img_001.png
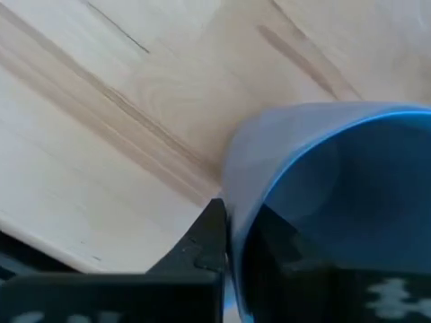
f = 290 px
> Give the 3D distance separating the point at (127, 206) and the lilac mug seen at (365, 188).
Roughly 5.1 in
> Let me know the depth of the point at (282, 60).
Roughly 6.8 in
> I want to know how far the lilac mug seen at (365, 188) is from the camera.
Roughly 6.2 in
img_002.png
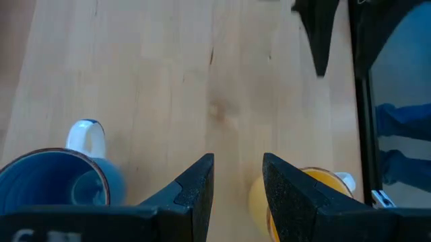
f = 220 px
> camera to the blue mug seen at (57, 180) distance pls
Roughly 8.6 in
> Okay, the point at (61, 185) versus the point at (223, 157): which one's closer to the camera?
The point at (61, 185)
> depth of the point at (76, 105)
Roughly 10.6 in
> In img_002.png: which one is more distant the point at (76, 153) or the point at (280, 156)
The point at (280, 156)
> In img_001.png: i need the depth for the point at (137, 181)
Roughly 6.4 in
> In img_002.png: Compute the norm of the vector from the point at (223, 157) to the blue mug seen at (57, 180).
Roughly 7.3 in
